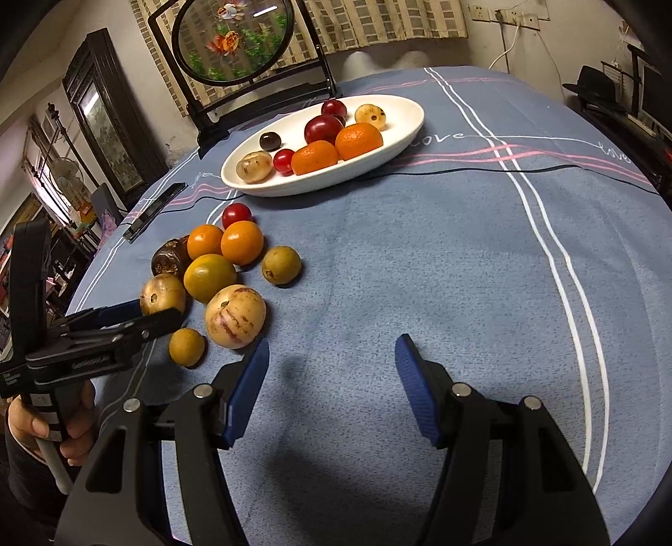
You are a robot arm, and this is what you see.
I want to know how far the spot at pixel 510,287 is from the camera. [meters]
0.120 m.
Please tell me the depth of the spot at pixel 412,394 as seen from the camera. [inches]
3.4 in.
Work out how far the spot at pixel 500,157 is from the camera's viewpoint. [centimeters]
18.2 cm.
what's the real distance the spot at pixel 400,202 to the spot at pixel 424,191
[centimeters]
2.2 cm.
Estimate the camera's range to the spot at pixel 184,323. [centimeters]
18.3 cm.
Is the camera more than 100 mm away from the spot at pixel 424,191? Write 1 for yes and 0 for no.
1
